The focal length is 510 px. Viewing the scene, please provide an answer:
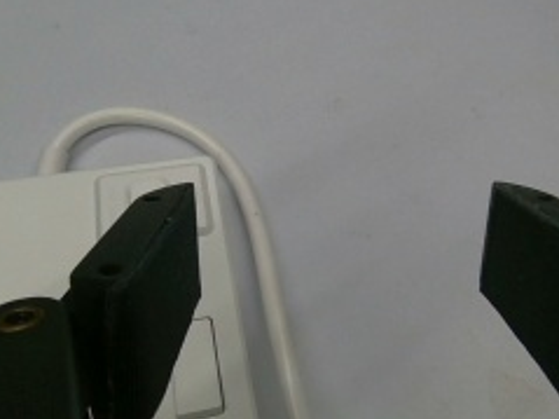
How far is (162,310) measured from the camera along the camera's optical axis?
0.086 m

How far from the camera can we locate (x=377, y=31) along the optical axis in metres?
0.257

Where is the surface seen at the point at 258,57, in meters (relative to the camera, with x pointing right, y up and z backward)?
(-0.010, 0.073, -0.246)

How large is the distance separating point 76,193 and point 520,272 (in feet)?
0.485

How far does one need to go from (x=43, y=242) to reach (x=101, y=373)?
11.2cm

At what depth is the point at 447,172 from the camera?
219mm

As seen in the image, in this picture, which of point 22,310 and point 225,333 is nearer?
point 22,310

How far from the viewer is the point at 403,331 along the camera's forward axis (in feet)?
0.610

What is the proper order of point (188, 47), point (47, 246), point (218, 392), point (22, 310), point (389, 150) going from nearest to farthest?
point (22, 310) → point (218, 392) → point (47, 246) → point (389, 150) → point (188, 47)

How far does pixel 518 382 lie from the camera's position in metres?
0.178

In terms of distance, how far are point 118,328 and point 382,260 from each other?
0.140m

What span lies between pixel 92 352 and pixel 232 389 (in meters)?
0.085

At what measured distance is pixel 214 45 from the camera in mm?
248

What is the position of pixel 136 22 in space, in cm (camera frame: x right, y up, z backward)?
(-6.9, 9.2, -25.4)

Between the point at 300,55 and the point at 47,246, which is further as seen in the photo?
the point at 300,55

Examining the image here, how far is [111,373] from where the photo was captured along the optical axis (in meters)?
0.075

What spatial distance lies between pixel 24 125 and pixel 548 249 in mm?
212

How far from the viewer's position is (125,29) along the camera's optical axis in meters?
0.251

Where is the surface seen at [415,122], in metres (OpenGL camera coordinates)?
(0.063, 0.040, -0.231)

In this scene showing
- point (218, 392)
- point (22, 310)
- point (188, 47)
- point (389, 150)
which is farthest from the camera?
point (188, 47)

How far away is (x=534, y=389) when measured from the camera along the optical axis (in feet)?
0.582

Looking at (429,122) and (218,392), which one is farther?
(429,122)

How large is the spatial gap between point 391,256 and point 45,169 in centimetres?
13.9
